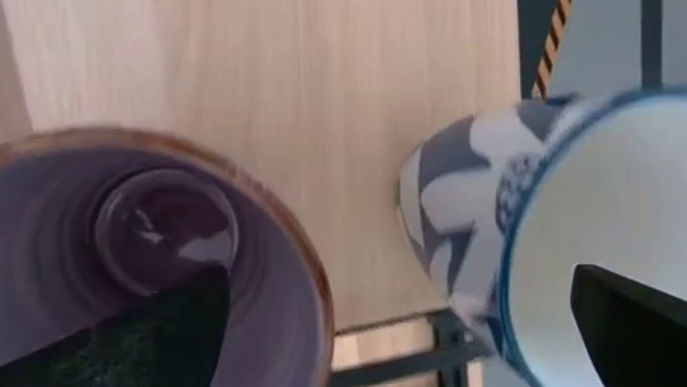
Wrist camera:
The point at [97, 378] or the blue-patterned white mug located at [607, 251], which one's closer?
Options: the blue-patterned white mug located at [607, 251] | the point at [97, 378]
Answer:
the point at [97, 378]
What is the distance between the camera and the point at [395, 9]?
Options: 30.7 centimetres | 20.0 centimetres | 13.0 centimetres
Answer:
20.0 centimetres
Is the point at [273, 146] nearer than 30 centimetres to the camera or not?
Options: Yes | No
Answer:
Yes
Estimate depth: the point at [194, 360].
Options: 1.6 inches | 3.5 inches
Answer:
3.5 inches
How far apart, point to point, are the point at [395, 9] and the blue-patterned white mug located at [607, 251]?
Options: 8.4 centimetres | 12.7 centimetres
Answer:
12.7 centimetres
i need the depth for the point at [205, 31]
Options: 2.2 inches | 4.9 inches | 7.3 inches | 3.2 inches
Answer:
7.3 inches
